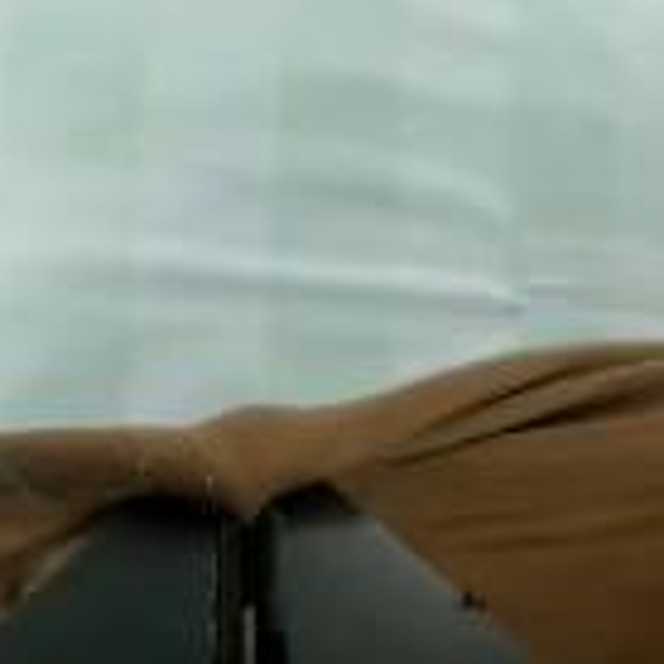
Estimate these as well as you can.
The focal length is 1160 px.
Estimate how far from the lens pixel <228, 300> is. Answer: 314 mm
Check: pixel <242, 247> nearer than 730 mm to camera? Yes or no? Answer: Yes
Measure how far pixel <242, 247> and pixel <89, 252> are from each other. Answer: 43 mm
Of pixel <579, 252> and pixel <190, 372>, which has the smaller depth? Answer: Pixel <190, 372>
Give me the range from the camera to pixel <89, 387>. Answer: 295 mm
Tell me how far it is between pixel <89, 387> and pixel <190, 372>. Answer: 28 mm
Work out how far pixel <242, 161> is from the camera's viewpoint. Answer: 320 mm
Pixel <89, 252>: less than 170 mm from camera? Yes or no? Answer: No
